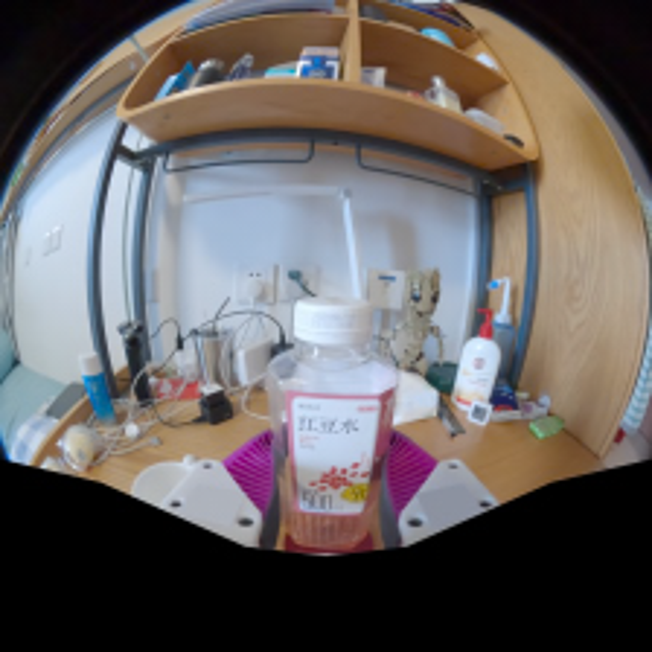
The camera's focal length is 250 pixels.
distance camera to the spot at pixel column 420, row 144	36.7 cm
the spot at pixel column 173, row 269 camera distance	48.6 cm
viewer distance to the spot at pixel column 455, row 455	29.5 cm
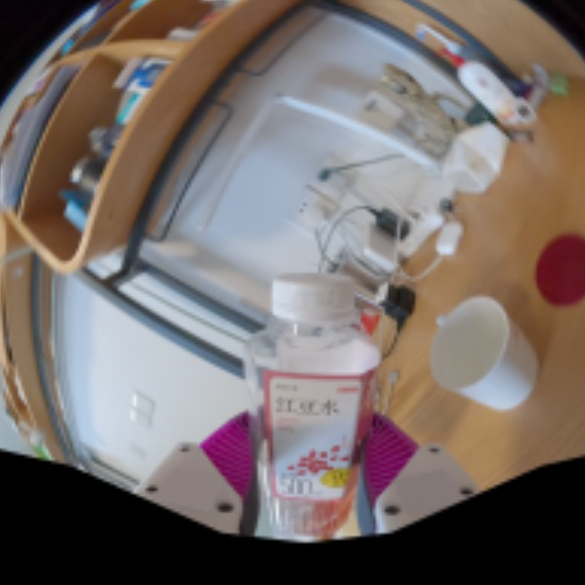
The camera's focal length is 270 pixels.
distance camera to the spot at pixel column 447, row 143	40.3 cm
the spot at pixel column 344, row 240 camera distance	54.0 cm
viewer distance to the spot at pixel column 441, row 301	33.4 cm
